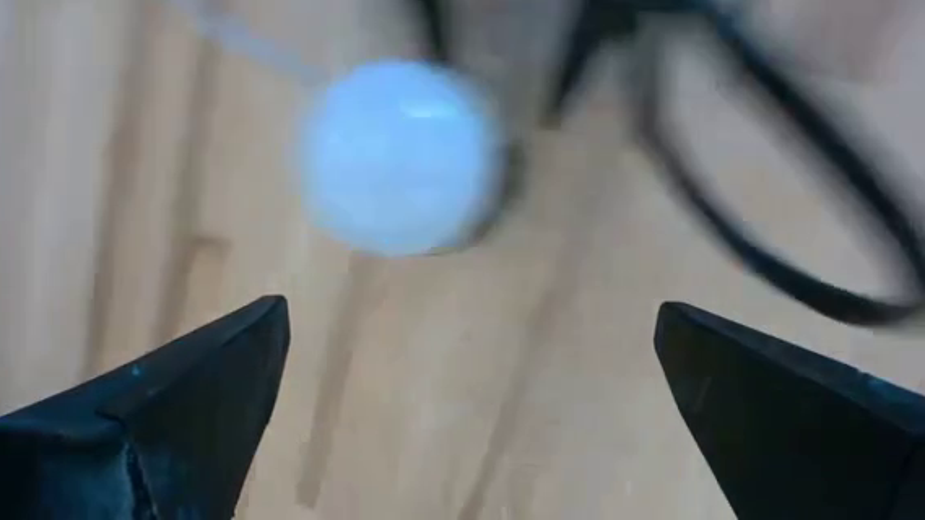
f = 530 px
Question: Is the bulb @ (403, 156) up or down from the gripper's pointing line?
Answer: Move the gripper up.

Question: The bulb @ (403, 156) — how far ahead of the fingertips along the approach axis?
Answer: The bulb @ (403, 156) is 48 millimeters ahead.

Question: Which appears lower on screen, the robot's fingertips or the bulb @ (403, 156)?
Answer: In the picture, the robot's fingertips appear lower than the bulb @ (403, 156).

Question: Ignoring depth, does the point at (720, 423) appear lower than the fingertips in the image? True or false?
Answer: True.

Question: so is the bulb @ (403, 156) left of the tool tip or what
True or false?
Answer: true

